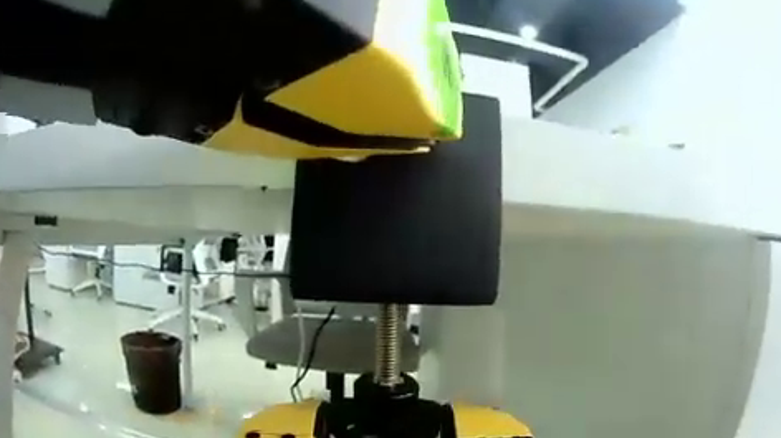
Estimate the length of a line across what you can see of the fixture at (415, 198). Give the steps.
Actual span: about 4.7 cm
Edge pixels: (293, 195), (502, 201)
Span in pixels = sqrt((502 - 293)^2 + (201 - 195)^2) = 209 px
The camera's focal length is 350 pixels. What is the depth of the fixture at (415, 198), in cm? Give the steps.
Distance = focal length * actual span / span in pixels = 350 * 4.7 / 209 = 7.9 cm
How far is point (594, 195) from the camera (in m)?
0.08
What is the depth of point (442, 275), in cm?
7.6
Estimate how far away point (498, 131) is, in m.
0.08
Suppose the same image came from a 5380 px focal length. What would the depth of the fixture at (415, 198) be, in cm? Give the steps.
Distance = focal length * actual span / span in pixels = 5380 * 4.7 / 209 = 121.0 cm
